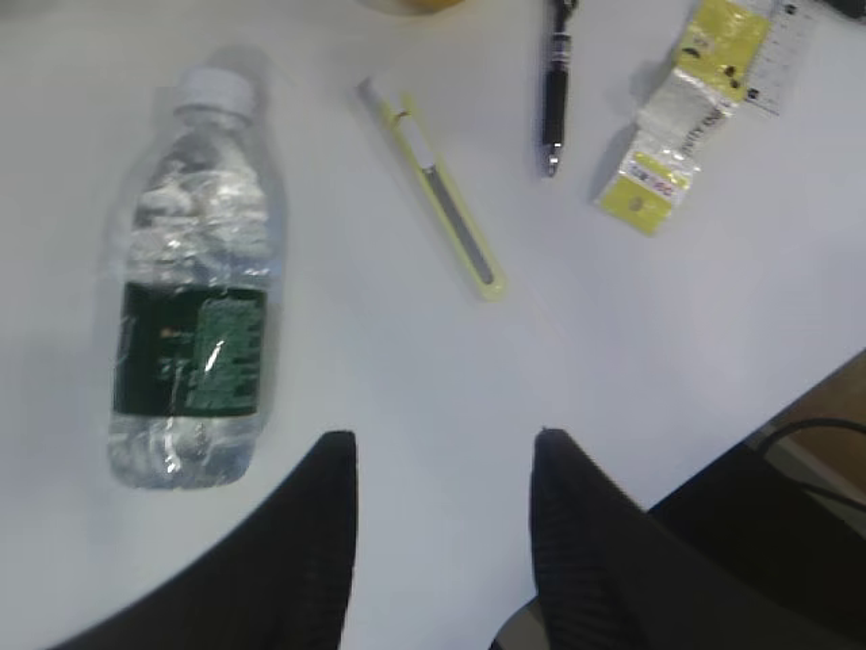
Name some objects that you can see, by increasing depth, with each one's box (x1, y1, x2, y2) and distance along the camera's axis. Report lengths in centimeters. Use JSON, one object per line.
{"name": "plastic water bottle", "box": [108, 68, 276, 489], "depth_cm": 27.7}
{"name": "yellow utility knife", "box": [361, 79, 506, 301], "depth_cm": 33.5}
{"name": "yellow and white packet", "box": [598, 0, 774, 234], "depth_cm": 34.3}
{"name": "black pen", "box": [541, 0, 578, 177], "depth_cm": 34.6}

